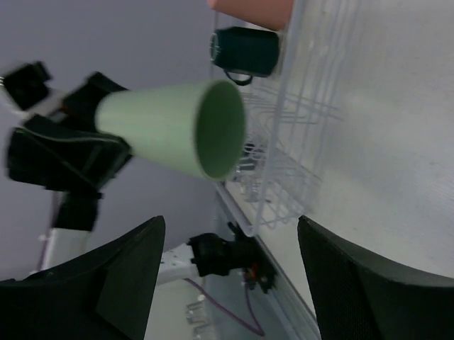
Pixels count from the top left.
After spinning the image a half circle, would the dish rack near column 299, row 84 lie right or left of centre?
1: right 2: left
2
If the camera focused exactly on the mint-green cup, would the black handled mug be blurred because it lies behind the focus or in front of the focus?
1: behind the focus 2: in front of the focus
1
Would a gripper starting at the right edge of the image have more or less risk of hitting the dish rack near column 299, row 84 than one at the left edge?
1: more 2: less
1
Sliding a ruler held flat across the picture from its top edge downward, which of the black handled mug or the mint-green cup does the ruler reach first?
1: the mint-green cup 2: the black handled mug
2
